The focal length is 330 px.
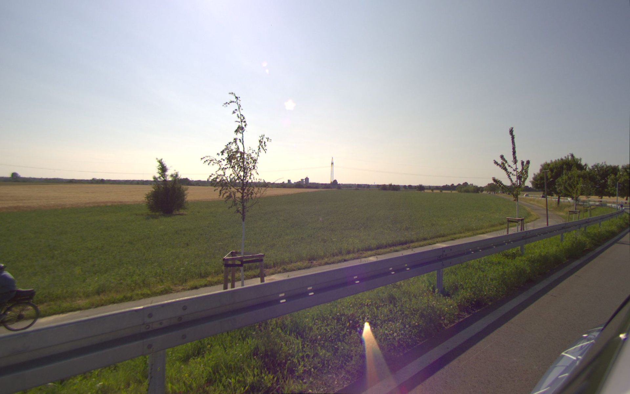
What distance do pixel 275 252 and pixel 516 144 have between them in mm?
13127

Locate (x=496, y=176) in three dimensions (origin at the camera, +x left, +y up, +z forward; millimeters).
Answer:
(-9115, 769, 15941)

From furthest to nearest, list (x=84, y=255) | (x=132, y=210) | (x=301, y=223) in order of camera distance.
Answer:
(x=132, y=210), (x=301, y=223), (x=84, y=255)

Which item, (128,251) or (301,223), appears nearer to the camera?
(128,251)

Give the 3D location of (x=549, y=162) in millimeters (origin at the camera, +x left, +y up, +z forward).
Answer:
(-47612, 6001, 64869)

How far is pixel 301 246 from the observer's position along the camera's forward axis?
19373 mm

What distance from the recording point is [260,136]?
6.18 m

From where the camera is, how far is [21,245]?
17789mm

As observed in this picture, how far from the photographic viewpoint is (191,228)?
86.4ft

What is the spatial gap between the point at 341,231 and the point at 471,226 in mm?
13967

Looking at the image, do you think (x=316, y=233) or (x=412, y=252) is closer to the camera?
(x=412, y=252)

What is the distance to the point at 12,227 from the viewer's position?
2390 centimetres

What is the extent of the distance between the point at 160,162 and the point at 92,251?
25298 millimetres

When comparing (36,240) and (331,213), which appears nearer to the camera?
(36,240)

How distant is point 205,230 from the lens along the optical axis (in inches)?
1009

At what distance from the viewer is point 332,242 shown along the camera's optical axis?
2126cm

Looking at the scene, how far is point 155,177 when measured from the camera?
3941 centimetres

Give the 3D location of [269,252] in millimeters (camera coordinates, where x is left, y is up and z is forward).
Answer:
(2246, -3101, 17755)

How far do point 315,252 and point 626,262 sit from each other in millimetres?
12704

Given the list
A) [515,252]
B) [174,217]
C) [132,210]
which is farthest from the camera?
[132,210]

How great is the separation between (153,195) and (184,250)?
23059 mm

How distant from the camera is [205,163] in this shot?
6233 mm

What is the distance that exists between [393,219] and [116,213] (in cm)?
3202
